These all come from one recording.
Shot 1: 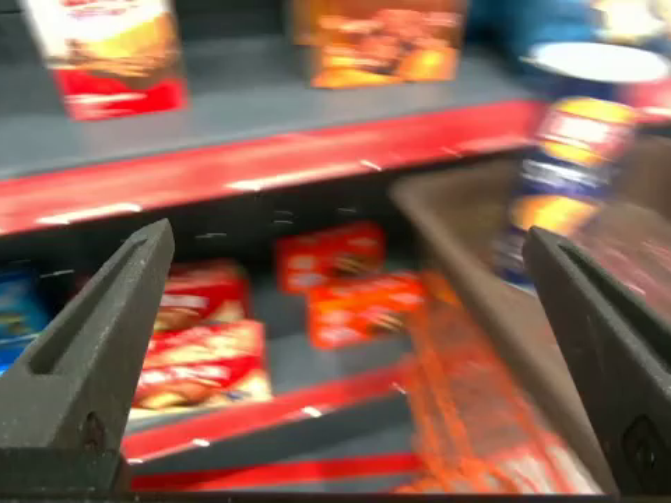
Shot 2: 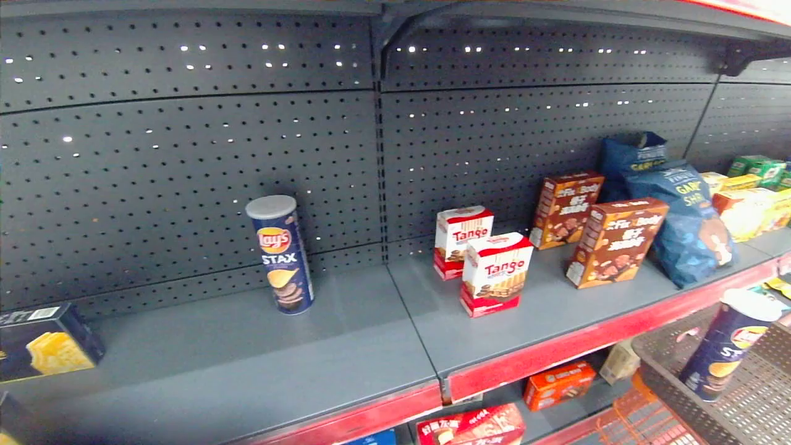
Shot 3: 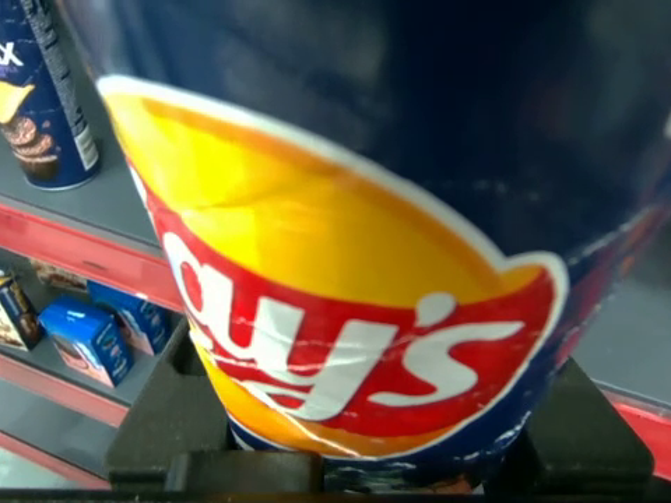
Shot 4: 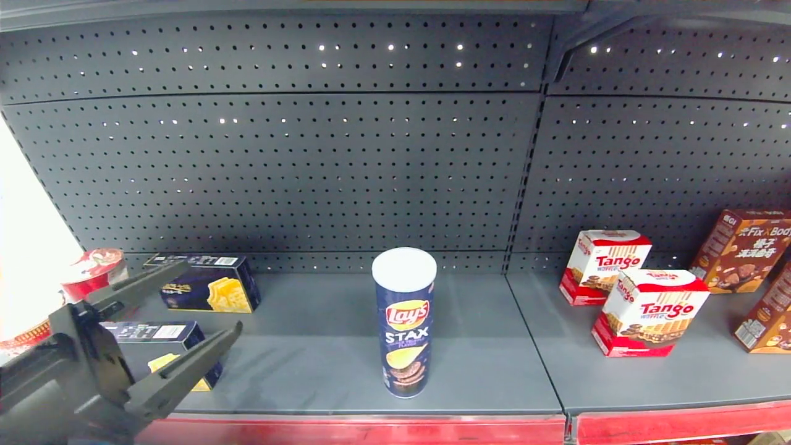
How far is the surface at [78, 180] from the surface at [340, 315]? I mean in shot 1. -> roughly 355mm
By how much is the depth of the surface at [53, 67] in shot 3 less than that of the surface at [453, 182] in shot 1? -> 164mm
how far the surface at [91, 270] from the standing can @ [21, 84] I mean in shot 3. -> roughly 151mm
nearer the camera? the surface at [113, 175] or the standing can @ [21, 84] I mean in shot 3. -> the standing can @ [21, 84]
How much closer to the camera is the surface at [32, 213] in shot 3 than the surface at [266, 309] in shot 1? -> 275mm
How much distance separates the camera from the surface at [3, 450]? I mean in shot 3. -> roughly 1042mm
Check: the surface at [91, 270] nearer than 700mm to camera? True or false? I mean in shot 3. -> true
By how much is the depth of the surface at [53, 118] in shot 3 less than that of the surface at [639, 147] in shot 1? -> 201mm
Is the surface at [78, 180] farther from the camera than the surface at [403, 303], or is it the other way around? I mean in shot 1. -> the surface at [403, 303]
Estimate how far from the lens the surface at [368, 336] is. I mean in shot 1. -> roughly 632mm
